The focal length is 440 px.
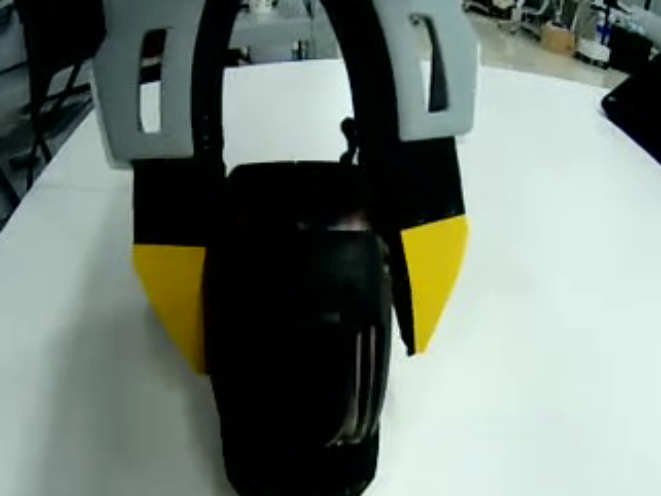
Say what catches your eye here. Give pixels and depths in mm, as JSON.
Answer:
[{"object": "black tape measure", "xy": [299, 326], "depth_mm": 89}]

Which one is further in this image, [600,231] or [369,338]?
[600,231]

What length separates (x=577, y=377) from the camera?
0.159 meters

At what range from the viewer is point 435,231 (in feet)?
0.389

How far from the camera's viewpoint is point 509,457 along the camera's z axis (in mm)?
133

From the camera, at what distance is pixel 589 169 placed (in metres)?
0.302

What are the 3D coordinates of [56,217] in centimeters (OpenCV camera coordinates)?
(-17.9, -2.9, 25.1)

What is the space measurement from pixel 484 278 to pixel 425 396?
0.075m

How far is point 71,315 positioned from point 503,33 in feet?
16.121

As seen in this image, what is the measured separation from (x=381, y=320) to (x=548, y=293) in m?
0.141

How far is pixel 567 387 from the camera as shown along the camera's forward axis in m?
0.155

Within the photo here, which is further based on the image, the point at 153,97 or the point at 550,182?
the point at 153,97

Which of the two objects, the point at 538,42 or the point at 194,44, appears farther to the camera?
the point at 538,42

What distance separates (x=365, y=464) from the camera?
107 mm

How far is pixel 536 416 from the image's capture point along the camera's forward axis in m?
0.146

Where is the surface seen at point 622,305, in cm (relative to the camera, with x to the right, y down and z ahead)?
(15.4, 2.2, 19.2)

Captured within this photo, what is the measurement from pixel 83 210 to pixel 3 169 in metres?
1.288

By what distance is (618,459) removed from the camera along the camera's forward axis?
0.129 metres
